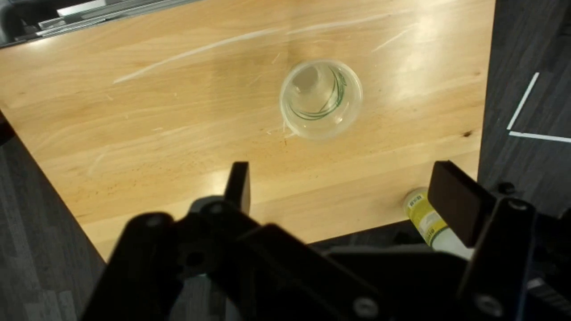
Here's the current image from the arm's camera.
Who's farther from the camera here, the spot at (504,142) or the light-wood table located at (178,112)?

the spot at (504,142)

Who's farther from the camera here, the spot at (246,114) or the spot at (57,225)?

the spot at (57,225)

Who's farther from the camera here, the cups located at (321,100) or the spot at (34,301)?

the spot at (34,301)

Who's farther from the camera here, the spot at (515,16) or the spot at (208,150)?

the spot at (515,16)

